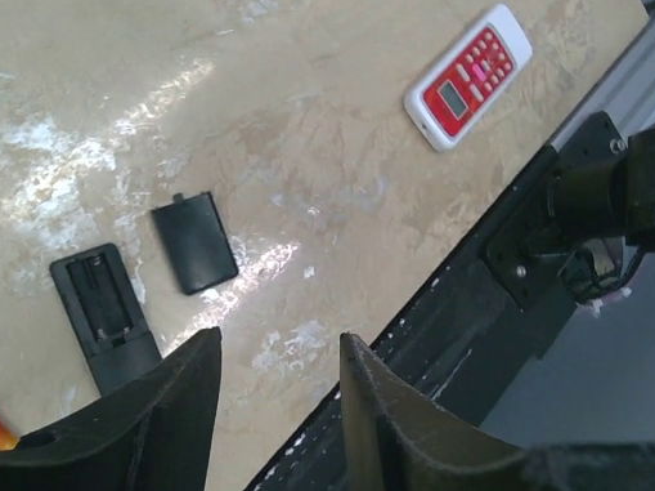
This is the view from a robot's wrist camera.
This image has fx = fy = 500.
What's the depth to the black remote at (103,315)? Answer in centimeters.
27.5 centimeters.
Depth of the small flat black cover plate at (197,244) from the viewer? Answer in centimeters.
30.3 centimeters.
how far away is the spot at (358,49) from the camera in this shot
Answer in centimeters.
36.8 centimeters.
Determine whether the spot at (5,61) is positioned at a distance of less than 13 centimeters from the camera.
No.
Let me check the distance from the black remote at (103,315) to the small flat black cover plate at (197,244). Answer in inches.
2.7 inches.
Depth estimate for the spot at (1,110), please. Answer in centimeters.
26.3 centimeters.
